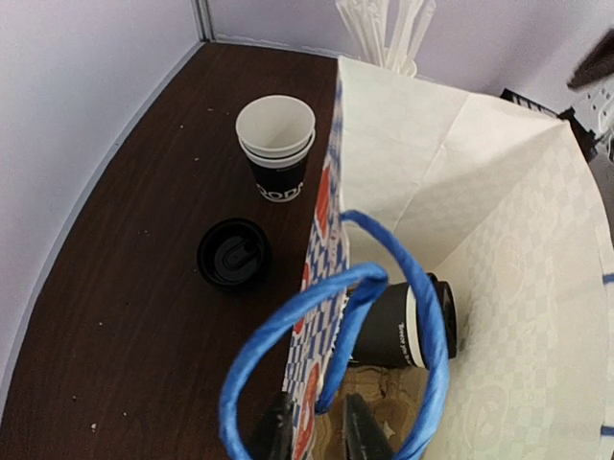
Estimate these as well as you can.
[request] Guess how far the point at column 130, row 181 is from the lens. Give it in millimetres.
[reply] 448
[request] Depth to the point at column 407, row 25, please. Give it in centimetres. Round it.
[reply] 36
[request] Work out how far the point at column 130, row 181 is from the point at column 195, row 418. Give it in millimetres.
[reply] 360
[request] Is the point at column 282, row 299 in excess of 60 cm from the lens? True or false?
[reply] false
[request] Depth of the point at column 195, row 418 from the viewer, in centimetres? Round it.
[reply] 32
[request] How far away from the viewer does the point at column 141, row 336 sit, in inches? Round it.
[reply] 14
